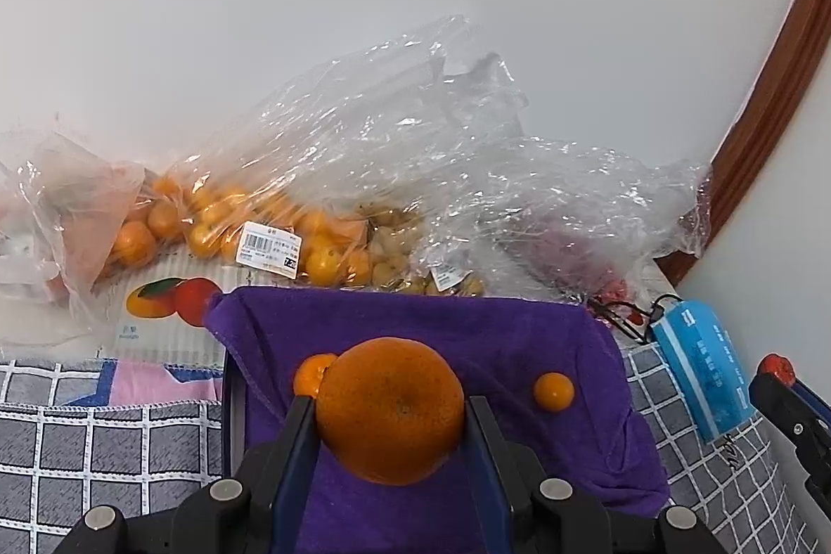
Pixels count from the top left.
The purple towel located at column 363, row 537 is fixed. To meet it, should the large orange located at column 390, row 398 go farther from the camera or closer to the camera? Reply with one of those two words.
Farther.

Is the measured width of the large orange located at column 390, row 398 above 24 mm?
Yes.

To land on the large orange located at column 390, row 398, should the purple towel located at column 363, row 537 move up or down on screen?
Up.

